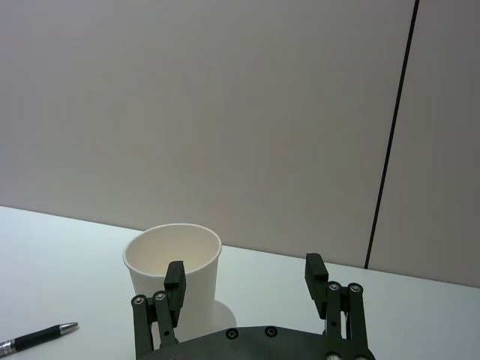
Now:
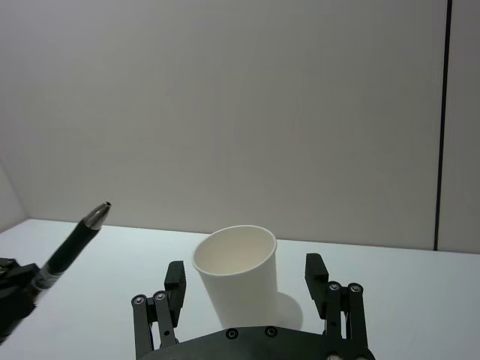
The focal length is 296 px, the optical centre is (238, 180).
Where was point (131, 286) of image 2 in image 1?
[40, 283]
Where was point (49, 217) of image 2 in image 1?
out of view
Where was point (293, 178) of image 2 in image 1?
[242, 181]
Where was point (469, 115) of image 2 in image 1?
[413, 144]
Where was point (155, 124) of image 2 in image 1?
[99, 101]
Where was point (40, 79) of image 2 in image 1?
out of view
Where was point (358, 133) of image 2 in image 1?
[313, 145]
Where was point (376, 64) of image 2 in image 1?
[340, 81]
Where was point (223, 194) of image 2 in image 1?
[165, 190]
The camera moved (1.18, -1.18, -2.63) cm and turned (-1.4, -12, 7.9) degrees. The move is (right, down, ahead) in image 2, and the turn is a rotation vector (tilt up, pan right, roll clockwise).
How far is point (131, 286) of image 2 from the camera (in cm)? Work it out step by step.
Match in image 1: (40, 283)
Lens distortion: small
Without the rotation = (40, 283) rotated by (1.4, 12, -7.9) degrees = (134, 284)
Parallax in x = 134 − 131 = 3 px, too small to triangulate
Depth by eye ≈ 46.2 cm
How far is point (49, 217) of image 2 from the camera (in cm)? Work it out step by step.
Match in image 1: out of view, so can't triangulate
Depth by eye ≈ 78.7 cm
